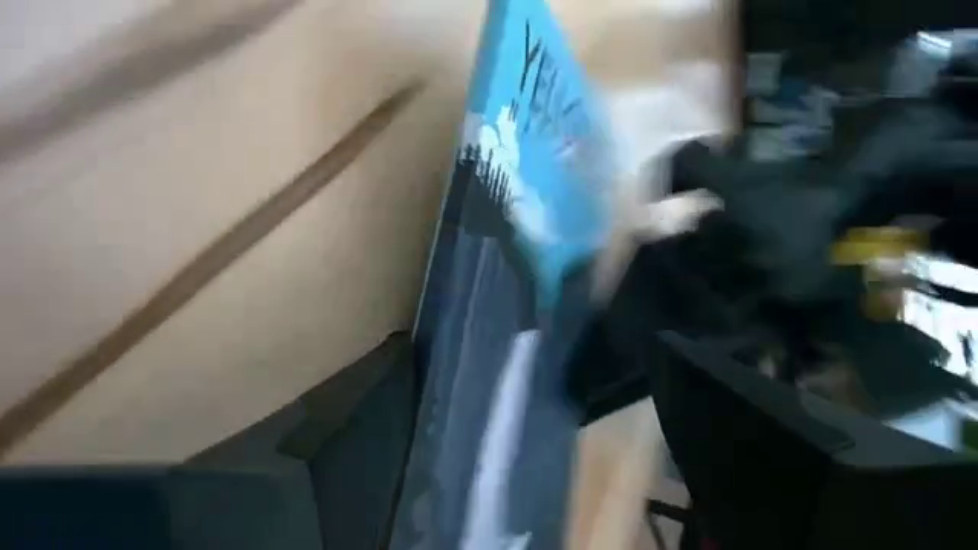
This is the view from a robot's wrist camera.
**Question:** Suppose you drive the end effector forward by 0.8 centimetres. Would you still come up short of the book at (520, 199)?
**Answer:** yes

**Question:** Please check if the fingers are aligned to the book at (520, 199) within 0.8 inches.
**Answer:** no

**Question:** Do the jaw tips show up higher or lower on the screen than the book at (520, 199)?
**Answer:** lower

